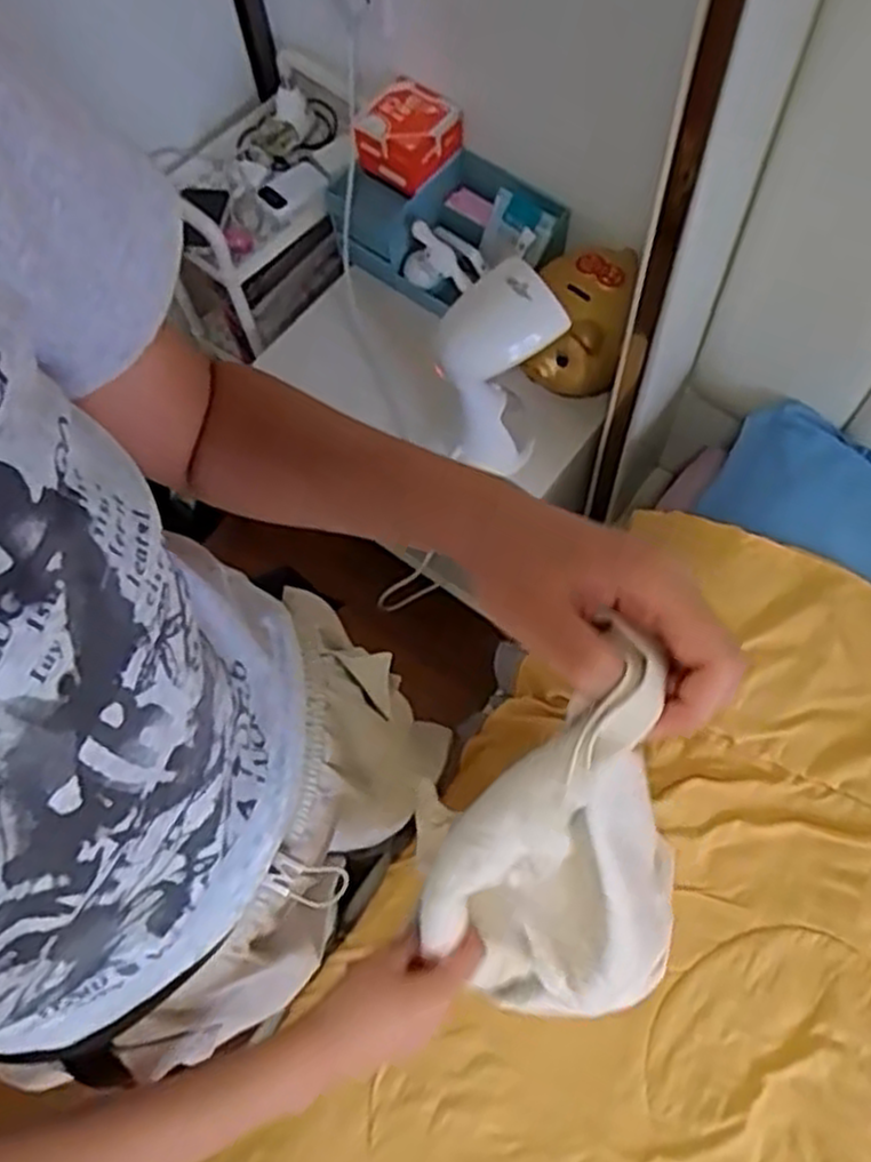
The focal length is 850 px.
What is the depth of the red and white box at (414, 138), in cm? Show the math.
Endpoints: (442, 96), (365, 173)
Physical size ≈ 15.1 cm
Size in the image = √((442 − 365)² + (173 − 96)²) = 109 px
Depth = focal length × physical size / size in the image = 850 × 15.1 / 109 = 117.8 cm
